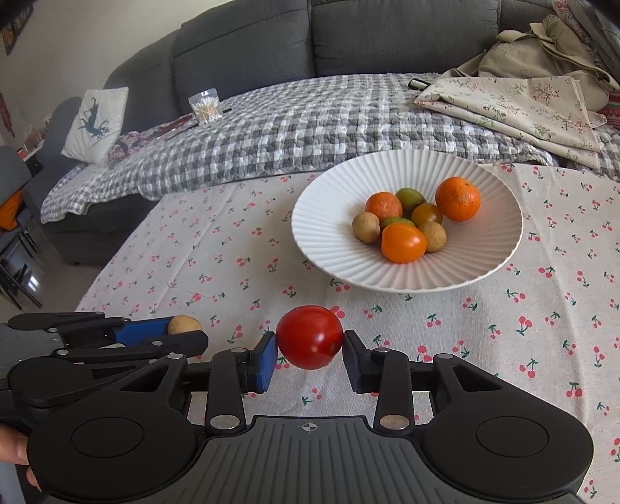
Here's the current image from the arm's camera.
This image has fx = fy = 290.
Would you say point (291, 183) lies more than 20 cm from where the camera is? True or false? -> True.
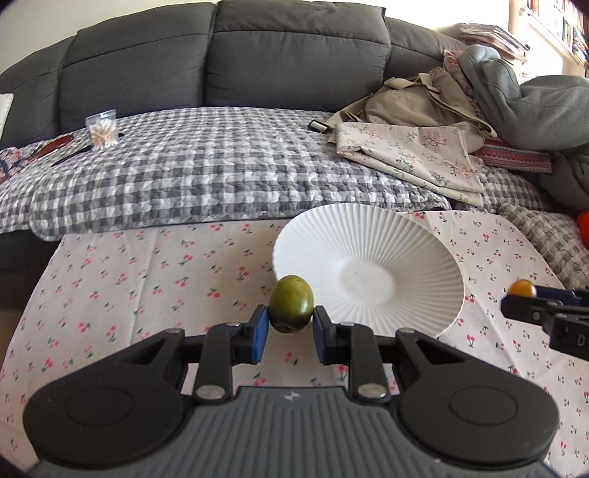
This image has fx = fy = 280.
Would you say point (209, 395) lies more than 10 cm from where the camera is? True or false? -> False.
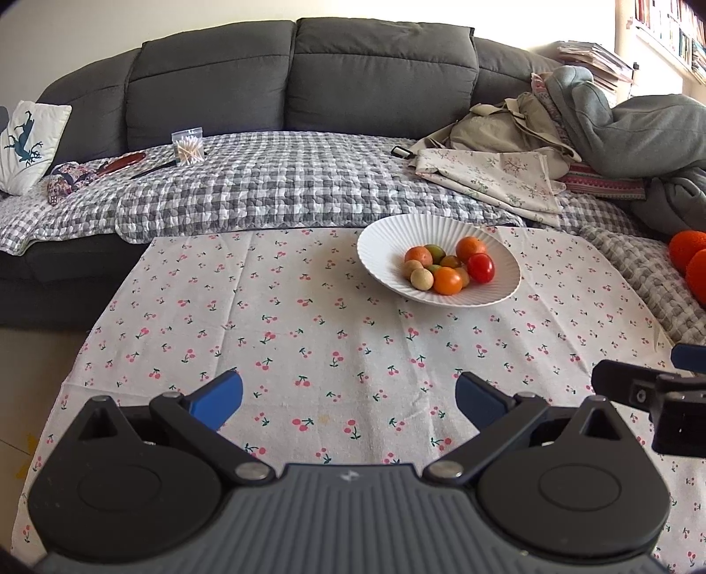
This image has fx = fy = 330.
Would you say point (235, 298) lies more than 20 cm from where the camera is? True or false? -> True.
